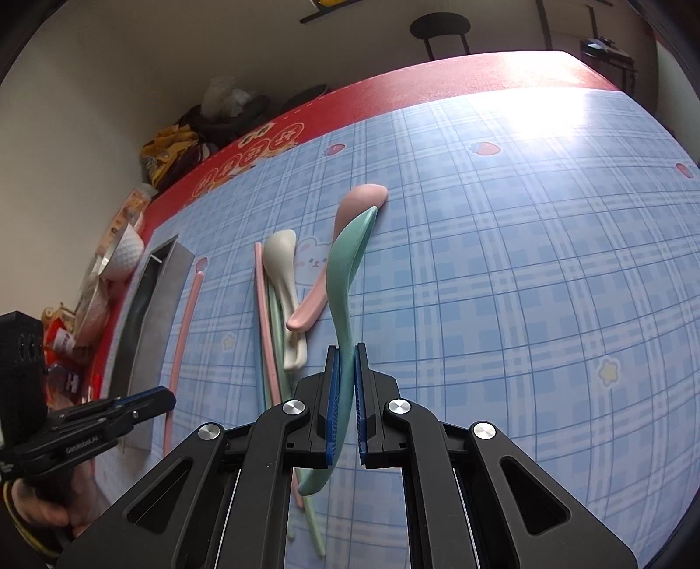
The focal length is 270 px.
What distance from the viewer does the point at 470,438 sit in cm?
6.3

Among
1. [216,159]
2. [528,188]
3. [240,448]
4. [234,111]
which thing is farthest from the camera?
[234,111]

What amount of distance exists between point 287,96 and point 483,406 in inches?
53.16

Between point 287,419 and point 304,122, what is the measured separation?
0.47 metres

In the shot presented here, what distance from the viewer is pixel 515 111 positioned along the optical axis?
209 mm

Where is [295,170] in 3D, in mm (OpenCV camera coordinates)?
(-63, -155, 319)

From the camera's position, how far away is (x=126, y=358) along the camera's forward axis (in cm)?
27.7

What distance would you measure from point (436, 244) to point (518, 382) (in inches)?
4.21

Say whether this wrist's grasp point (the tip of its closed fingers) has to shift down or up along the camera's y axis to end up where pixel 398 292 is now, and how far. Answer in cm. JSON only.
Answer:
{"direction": "up", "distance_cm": 3.6}

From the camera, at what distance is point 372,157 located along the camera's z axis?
10.30 inches

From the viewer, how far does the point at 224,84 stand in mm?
785

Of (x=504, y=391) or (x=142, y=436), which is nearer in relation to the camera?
(x=504, y=391)

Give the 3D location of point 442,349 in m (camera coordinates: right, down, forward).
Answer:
(0.056, 0.034, 0.147)

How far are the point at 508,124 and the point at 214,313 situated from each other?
366mm

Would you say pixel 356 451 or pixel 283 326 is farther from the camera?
pixel 283 326

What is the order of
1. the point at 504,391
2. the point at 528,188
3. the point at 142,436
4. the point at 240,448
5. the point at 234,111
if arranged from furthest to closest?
the point at 234,111 → the point at 142,436 → the point at 528,188 → the point at 504,391 → the point at 240,448

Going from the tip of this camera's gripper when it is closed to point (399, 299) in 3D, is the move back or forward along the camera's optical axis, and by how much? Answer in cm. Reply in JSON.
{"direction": "forward", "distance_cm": 4.6}

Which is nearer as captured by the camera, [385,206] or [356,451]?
[356,451]

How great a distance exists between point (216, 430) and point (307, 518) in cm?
12.0

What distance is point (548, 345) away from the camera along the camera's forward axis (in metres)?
0.12

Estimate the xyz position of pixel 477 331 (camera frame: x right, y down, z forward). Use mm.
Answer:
(76, 24, 142)

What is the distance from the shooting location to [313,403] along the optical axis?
83mm

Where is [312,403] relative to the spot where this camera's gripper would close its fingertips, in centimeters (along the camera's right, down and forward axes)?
(-1.2, 0.1, -4.6)

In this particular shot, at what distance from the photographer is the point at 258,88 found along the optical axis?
95.5cm

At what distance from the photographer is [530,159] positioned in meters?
0.17

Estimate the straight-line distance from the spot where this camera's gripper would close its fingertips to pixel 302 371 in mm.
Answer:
62

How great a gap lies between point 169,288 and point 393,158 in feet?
1.00
